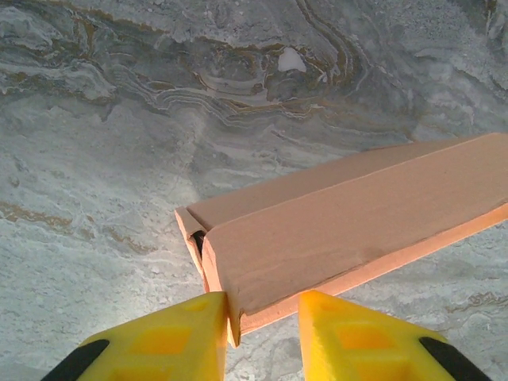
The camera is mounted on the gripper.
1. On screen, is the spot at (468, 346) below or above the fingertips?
The spot at (468, 346) appears below the fingertips in the photo.
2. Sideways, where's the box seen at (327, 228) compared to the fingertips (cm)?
2.4 centimeters to the right to line up with the box seen at (327, 228).
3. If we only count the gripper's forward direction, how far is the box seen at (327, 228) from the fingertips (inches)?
1.1 inches.
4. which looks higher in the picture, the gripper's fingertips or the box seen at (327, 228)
The box seen at (327, 228) is higher in the picture.
